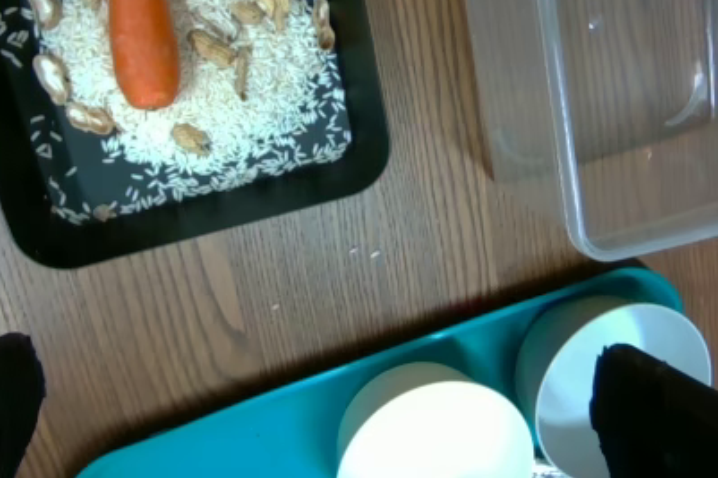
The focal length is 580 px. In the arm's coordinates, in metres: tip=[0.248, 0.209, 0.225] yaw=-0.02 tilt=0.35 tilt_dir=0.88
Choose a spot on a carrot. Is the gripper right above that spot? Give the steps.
Carrot: at (144, 40)
Spot straight below the gripper: (224, 147)
Error right in the image ≈ -0.038 m
Error up in the image ≈ 0.055 m
Image right, in the arm's axes = (cos(yaw), sin(yaw)) = (cos(-0.02), sin(-0.02)) = (1.000, -0.020)
Image up, in the arm's axes = (-sin(yaw), cos(yaw)) = (0.020, 1.000)
Move = error right × image right + error up × image up = -0.038 × (1.000, -0.020) + 0.055 × (0.020, 1.000) = (-0.037, 0.056) m
Target = tip + move = (0.248, 0.209) + (-0.037, 0.056) = (0.211, 0.265) m
Length of the move = √((-0.037)² + 0.056²) = 0.067 m
Lined up (within 0.02 m)? 0.067 ≥ 0.02, so no
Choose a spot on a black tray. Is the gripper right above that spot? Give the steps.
Black tray: at (63, 246)
Spot straight below the gripper: (224, 147)
Error right in the image ≈ -0.083 m
Error up in the image ≈ -0.048 m
Image right, in the arm's axes = (cos(yaw), sin(yaw)) = (cos(-0.02), sin(-0.02)) = (1.000, -0.020)
Image up, in the arm's axes = (-sin(yaw), cos(yaw)) = (0.020, 1.000)
Move = error right × image right + error up × image up = -0.083 × (1.000, -0.020) + (-0.048) × (0.020, 1.000) = (-0.084, -0.046) m
Target = tip + move = (0.248, 0.209) + (-0.084, -0.046) = (0.164, 0.163) m
Length of the move = √((-0.084)² + (-0.046)²) = 0.096 m
Lined up (within 0.02 m)? 0.096 ≥ 0.02, so no
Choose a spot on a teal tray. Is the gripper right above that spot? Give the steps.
Teal tray: at (267, 439)
Spot straight below the gripper: (224, 147)
Error right in the image ≈ 0.022 m
Error up in the image ≈ -0.182 m
Image right, in the arm's axes = (cos(yaw), sin(yaw)) = (cos(-0.02), sin(-0.02)) = (1.000, -0.020)
Image up, in the arm's axes = (-sin(yaw), cos(yaw)) = (0.020, 1.000)
Move = error right × image right + error up × image up = 0.022 × (1.000, -0.020) + (-0.182) × (0.020, 1.000) = (0.018, -0.182) m
Target = tip + move = (0.248, 0.209) + (0.018, -0.182) = (0.266, 0.027) m
Length of the move = √(0.018² + (-0.182)²) = 0.183 m
Lined up (within 0.02 m)? 0.183 ≥ 0.02, so no
